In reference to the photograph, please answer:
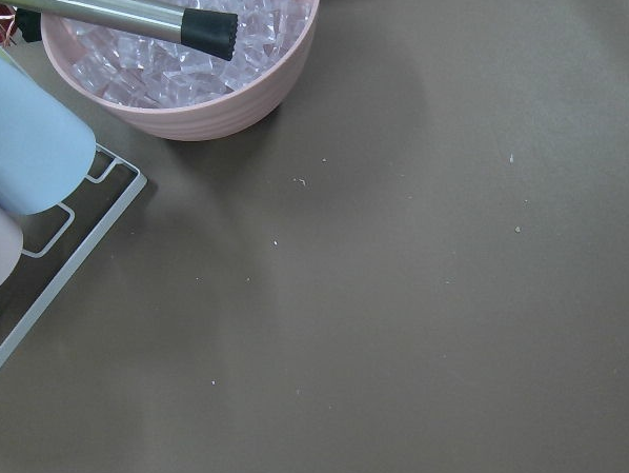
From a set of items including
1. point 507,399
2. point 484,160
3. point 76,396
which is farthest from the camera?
point 484,160

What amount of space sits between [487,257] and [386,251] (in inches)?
2.90

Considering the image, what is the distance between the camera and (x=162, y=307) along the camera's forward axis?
0.36 meters

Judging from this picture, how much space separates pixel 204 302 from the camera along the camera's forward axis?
1.194 ft

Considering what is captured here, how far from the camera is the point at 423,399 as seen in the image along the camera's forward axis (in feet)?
1.08

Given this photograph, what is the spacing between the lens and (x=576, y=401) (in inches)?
12.68

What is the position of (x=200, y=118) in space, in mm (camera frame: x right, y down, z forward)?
(-76, -78, 327)

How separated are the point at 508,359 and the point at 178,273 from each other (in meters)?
0.25

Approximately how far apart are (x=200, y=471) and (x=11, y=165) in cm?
22.4

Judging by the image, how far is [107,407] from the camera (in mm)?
342

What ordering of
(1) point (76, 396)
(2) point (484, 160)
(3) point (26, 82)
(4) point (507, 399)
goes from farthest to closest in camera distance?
(2) point (484, 160)
(1) point (76, 396)
(4) point (507, 399)
(3) point (26, 82)

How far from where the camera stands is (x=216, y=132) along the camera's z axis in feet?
1.16

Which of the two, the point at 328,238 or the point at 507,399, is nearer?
the point at 507,399

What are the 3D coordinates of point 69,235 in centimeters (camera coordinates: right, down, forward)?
(-19.5, -0.1, 38.9)

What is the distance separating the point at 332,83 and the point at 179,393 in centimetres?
27.9

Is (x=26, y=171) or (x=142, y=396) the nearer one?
(x=26, y=171)

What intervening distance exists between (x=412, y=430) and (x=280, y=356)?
0.334 ft

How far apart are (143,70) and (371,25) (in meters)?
0.20

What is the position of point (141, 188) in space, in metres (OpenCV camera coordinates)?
(-0.142, -0.040, 0.401)

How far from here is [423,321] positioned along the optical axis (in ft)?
1.14

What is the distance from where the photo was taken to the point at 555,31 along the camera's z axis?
428mm

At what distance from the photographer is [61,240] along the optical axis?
38.7 centimetres

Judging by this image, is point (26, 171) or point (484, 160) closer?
point (26, 171)
